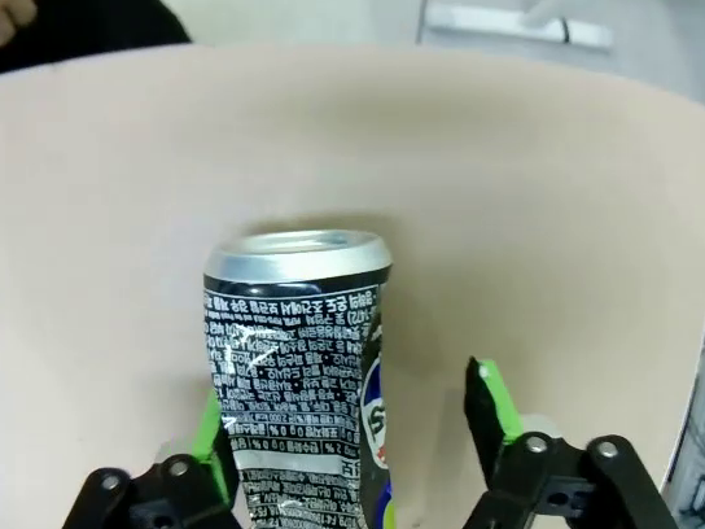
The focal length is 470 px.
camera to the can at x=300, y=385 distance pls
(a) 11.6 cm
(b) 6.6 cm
a

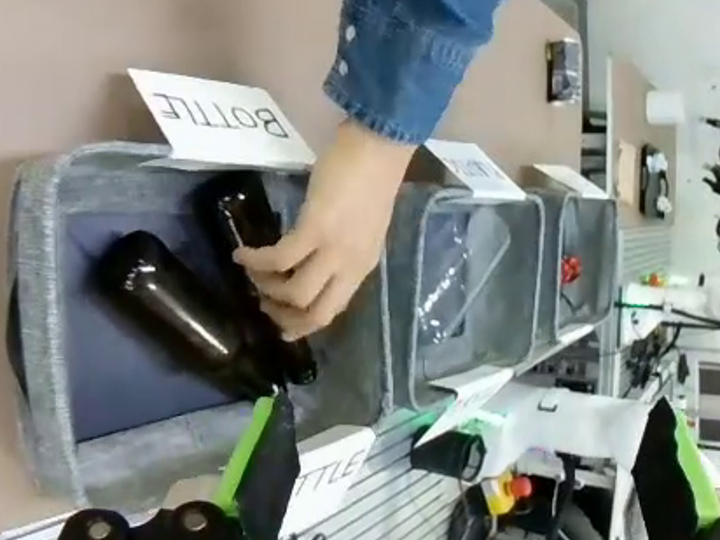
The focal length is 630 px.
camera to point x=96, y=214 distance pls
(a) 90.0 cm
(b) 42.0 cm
b

